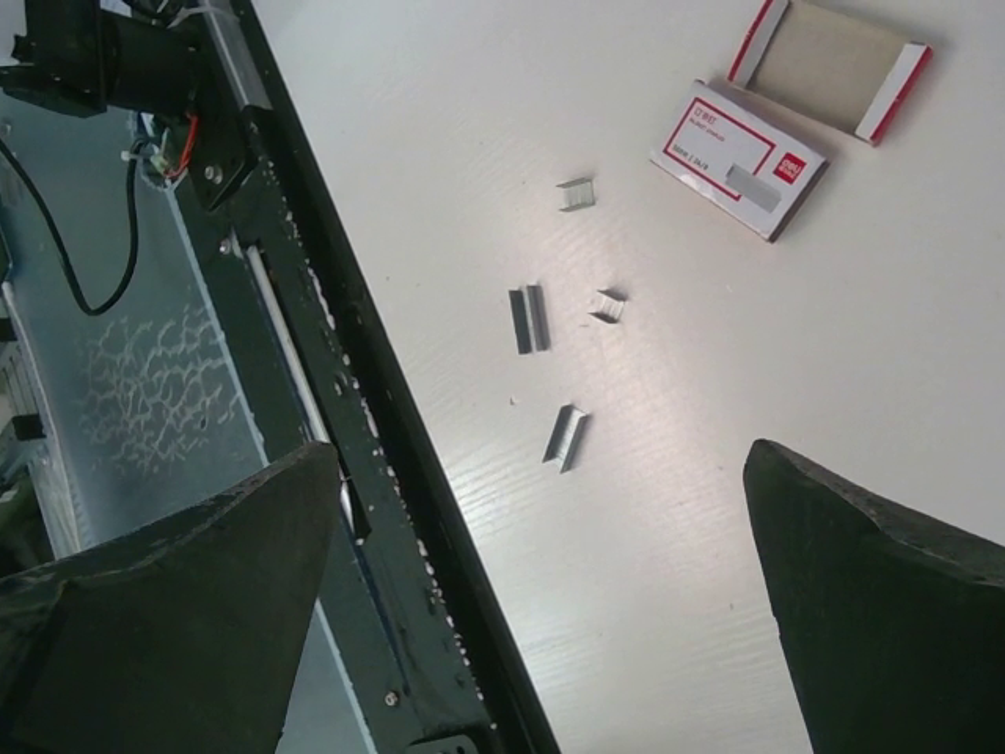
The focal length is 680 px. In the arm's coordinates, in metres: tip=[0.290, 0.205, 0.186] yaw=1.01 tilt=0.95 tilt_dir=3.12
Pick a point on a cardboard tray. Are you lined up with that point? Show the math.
Cardboard tray: at (834, 66)
Spot straight below the gripper: (780, 378)
Error right in the picture ≈ 0.017 m
Error up in the picture ≈ 0.127 m
Picture right, in the arm's axes = (cos(yaw), sin(yaw)) = (cos(1.01), sin(1.01)) = (0.532, 0.847)
Picture up, in the arm's axes = (-sin(yaw), cos(yaw)) = (-0.847, 0.532)
Move = error right × picture right + error up × picture up = 0.017 × (0.532, 0.847) + 0.127 × (-0.847, 0.532) = (-0.099, 0.082) m
Target = tip + move = (0.290, 0.205) + (-0.099, 0.082) = (0.191, 0.287) m
Length of the move = √((-0.099)² + 0.082²) = 0.129 m
Lined up (within 0.02 m)? 0.129 ≥ 0.02, so no
